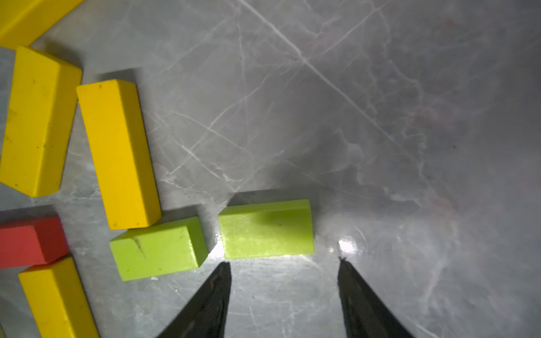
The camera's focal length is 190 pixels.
The image puts the spot at (267, 205) at a depth of 13 centimetres.
As the crow flies, the spot at (358, 134) to the spot at (61, 257) is 24 centimetres.
Seen from the camera, the spot at (107, 24) lies at a depth of 13 centimetres.
Between the spot at (465, 121) and the spot at (61, 257), the one lying at greater depth is the spot at (61, 257).
The distance between the camera and the spot at (117, 297) comes out to 16 centimetres.
In this image, the depth of the spot at (260, 160) is roughly 13 centimetres.
In this image, the depth of the spot at (358, 134) is roughly 12 centimetres.
